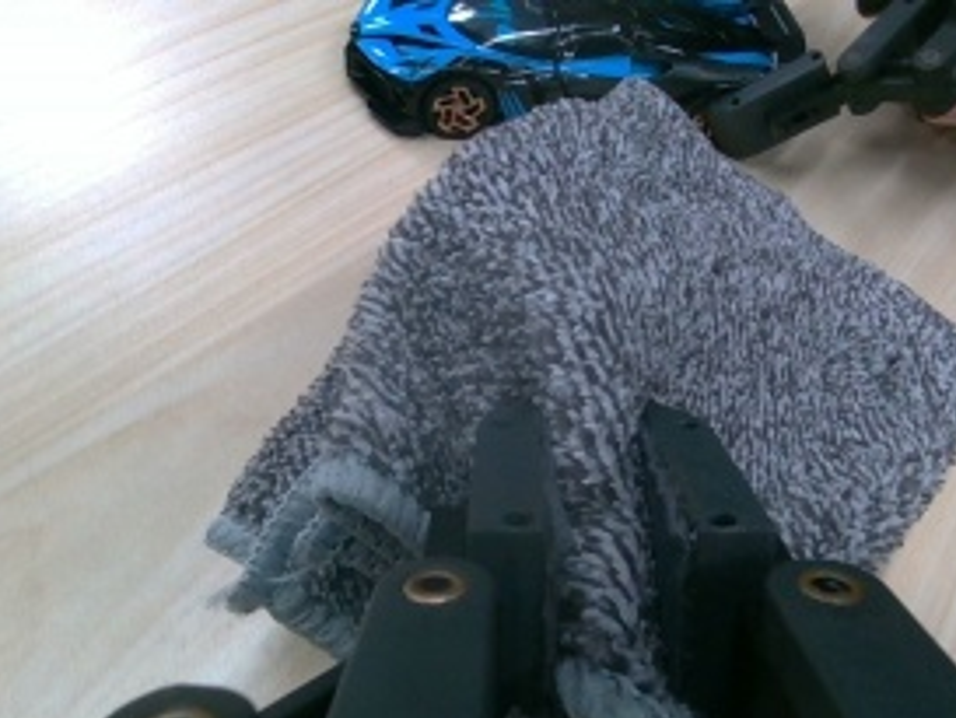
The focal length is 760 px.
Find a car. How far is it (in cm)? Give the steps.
Position in the image: (456, 61)
Edge pixels: (348, 70), (765, 70)
Span in pixels = 765 - 348 = 417 px
Real span ≈ 13.7 cm
Distance from the camera = focal length × real span / span in pixels = 760 × 13.7 / 417 = 25.0 cm
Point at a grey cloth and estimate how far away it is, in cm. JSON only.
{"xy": [604, 278], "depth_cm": 11.8}
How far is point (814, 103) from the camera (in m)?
0.245
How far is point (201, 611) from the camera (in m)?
0.158
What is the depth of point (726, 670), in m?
0.078
